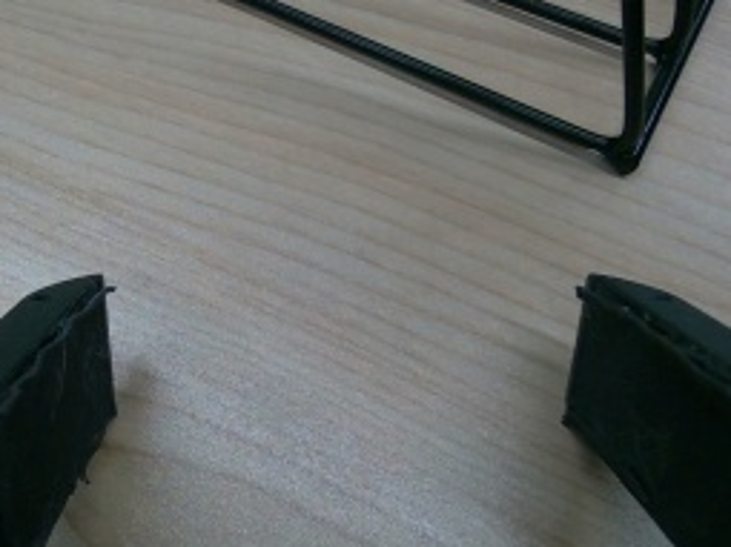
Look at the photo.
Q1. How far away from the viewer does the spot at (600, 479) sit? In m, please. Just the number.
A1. 0.101

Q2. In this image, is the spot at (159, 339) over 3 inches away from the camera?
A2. Yes

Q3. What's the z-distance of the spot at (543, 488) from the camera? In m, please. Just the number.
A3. 0.099

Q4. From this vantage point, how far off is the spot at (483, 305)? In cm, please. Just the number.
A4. 11.4

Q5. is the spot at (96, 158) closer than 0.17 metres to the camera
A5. Yes

